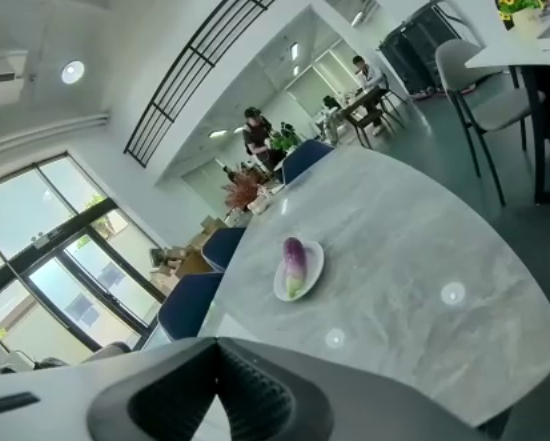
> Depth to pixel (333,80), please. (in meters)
6.63 m
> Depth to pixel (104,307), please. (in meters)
2.55 m
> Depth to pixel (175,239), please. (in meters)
4.44 m
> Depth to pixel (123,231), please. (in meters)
3.69 m
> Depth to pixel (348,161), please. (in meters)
0.81 m
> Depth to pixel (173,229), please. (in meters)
4.53 m
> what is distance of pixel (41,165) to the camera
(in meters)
2.59 m
